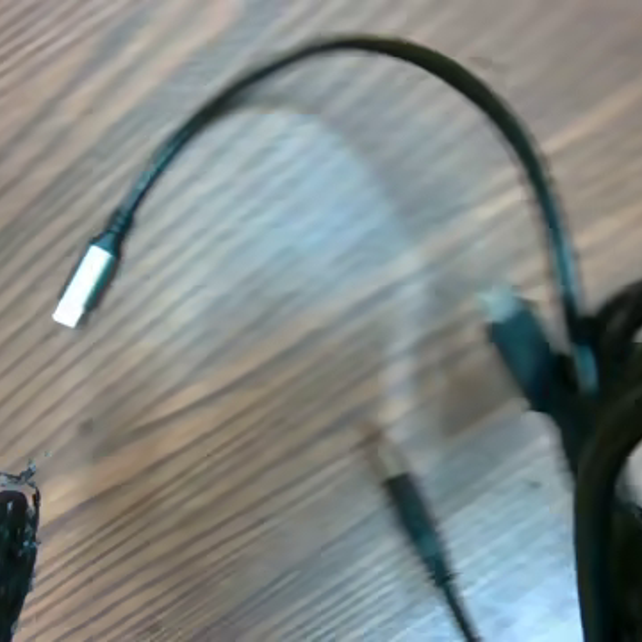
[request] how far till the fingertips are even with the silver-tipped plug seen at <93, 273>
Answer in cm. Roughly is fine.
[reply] approximately 12 centimeters
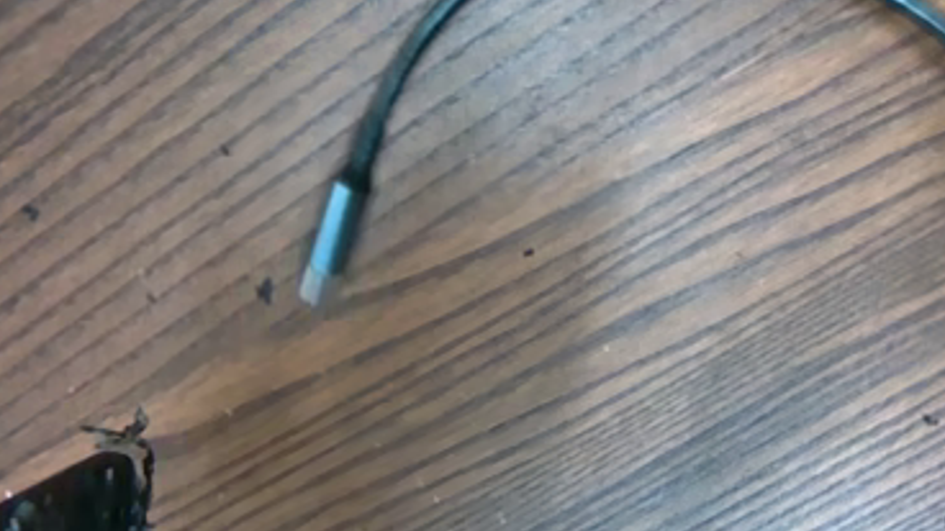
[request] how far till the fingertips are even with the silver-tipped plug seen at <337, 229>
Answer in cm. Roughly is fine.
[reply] approximately 10 centimeters
